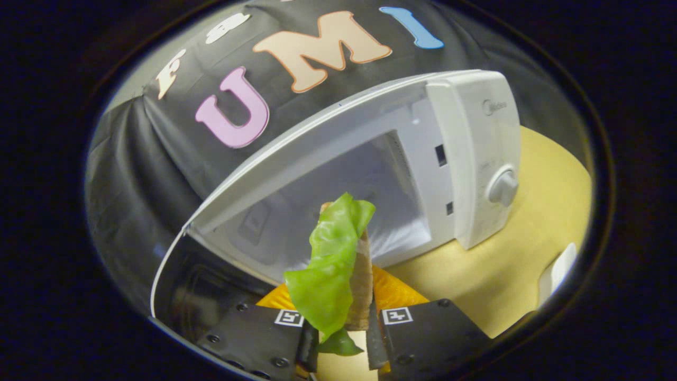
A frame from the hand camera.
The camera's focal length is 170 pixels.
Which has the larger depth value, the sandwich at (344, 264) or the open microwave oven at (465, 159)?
the open microwave oven
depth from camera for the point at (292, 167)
0.121 m
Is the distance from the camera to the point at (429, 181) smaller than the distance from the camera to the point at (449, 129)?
nope
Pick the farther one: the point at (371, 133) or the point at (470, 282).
the point at (470, 282)
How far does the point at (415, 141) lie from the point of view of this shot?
0.112 m
